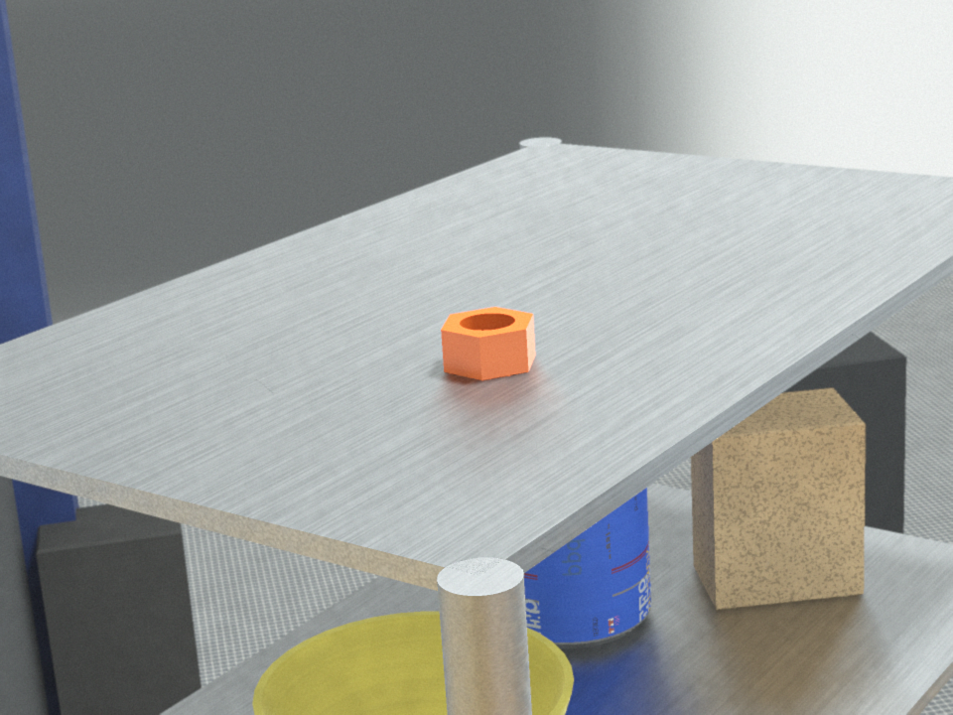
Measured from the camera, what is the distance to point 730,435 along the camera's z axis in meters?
0.707

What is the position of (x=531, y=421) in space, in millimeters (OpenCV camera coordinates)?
(15, 18, 493)

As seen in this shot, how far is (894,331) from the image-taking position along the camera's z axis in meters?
5.249

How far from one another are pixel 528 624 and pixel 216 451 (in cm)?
24.9

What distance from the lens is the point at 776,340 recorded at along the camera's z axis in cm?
54.6

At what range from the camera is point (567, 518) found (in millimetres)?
431

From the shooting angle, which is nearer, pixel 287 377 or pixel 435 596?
pixel 287 377

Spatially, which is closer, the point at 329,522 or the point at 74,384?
the point at 329,522

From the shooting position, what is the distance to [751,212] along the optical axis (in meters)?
0.692

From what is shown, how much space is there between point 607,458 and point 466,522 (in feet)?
0.167

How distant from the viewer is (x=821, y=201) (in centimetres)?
70.1

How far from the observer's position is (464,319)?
0.541 metres

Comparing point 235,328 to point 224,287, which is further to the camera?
point 224,287

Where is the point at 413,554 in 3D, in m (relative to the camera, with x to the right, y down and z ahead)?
(-0.015, 0.046, 0.417)

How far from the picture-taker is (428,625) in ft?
2.188

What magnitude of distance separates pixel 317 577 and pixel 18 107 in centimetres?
168.0

